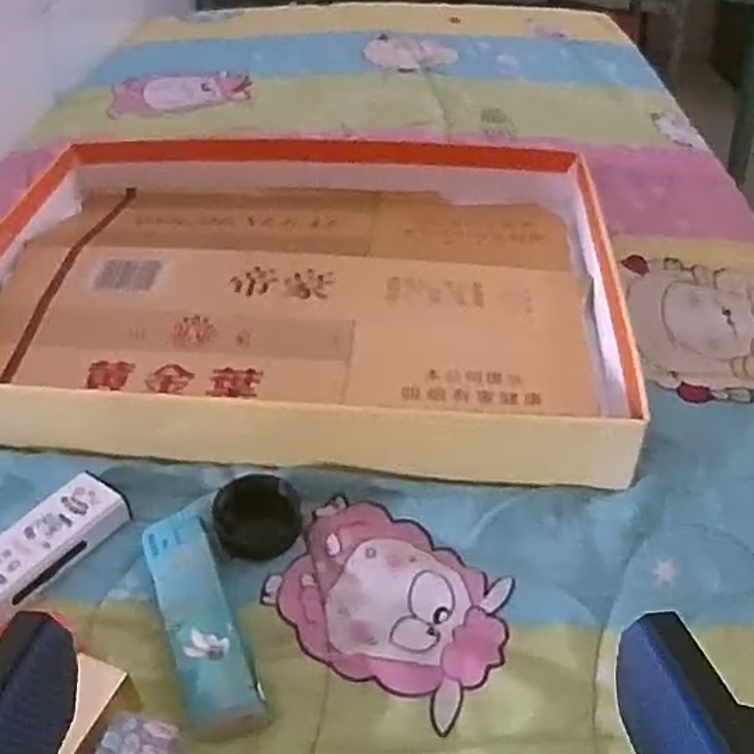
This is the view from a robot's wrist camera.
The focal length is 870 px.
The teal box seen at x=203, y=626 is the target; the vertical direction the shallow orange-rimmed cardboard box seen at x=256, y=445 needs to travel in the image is down.
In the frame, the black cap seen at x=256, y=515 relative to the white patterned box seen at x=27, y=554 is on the right.
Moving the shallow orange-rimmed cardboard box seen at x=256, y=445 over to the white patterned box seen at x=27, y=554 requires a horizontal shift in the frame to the left.
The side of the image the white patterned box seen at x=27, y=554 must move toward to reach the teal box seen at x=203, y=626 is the right.
